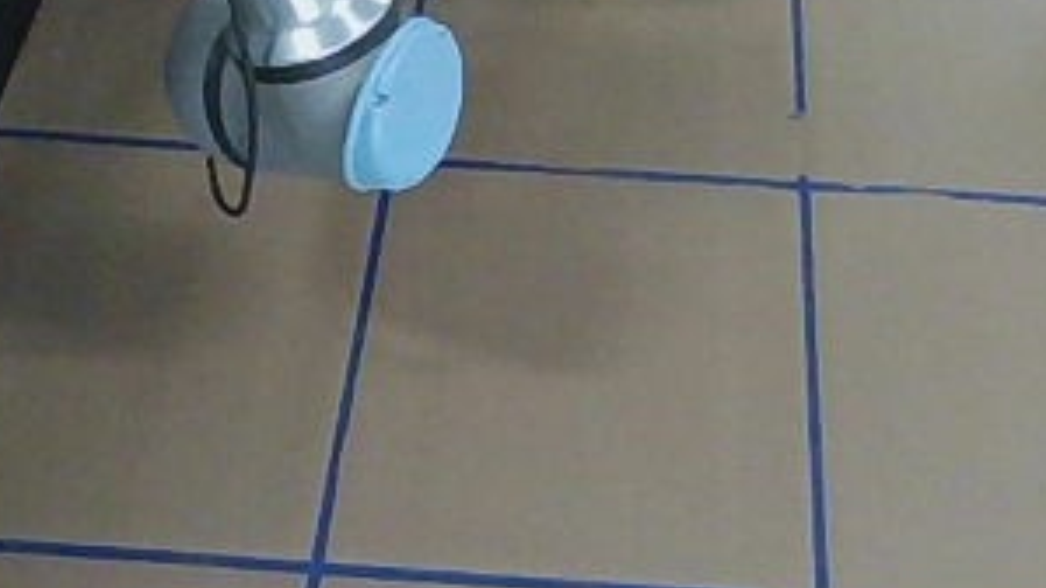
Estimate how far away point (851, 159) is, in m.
1.26
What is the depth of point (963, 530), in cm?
104.0
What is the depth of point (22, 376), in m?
1.12
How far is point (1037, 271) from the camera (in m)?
1.19
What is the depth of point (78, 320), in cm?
114.9
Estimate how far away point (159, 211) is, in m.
1.22
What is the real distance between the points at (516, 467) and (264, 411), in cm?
22.3
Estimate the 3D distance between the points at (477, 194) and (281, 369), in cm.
24.7
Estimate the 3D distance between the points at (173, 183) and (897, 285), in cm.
69.1
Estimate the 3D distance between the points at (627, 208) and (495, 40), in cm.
25.1
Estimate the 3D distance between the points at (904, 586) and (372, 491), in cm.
43.4
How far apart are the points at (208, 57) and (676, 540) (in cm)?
52.2
